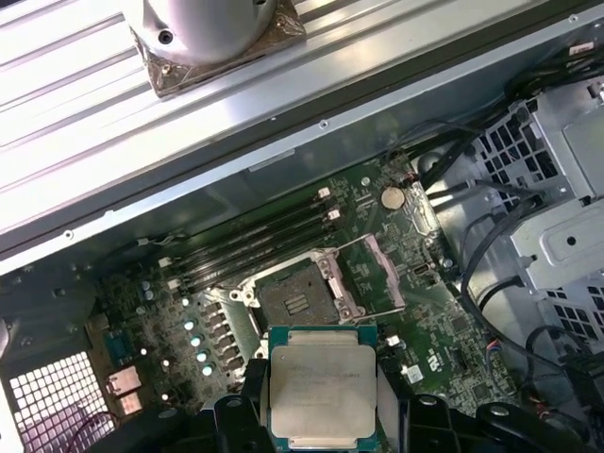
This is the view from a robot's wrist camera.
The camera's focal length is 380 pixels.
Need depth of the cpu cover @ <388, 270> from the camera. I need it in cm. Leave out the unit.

32.5

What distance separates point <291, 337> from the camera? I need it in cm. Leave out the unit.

15.4

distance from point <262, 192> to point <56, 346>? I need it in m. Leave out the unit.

0.182

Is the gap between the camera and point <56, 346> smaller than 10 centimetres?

No

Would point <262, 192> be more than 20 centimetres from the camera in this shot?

Yes

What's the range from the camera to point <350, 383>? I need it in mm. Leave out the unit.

151

